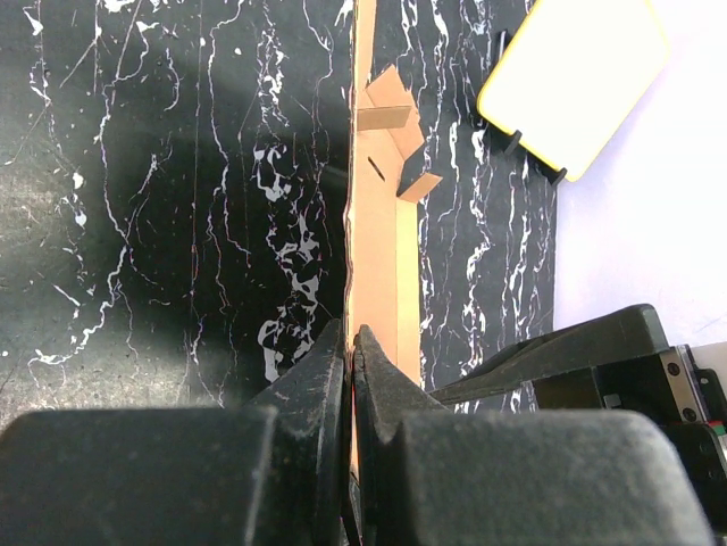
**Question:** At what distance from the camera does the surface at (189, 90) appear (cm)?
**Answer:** About 29.7 centimetres

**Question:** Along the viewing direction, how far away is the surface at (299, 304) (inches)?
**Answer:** About 14.4 inches

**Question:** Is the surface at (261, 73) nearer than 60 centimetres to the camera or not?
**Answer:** Yes

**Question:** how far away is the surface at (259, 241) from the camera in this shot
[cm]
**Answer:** About 33.7 centimetres

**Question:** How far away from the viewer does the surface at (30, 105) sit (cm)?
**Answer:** About 23.7 centimetres

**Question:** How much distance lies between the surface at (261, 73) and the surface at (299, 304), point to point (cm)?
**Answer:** About 18.0 centimetres

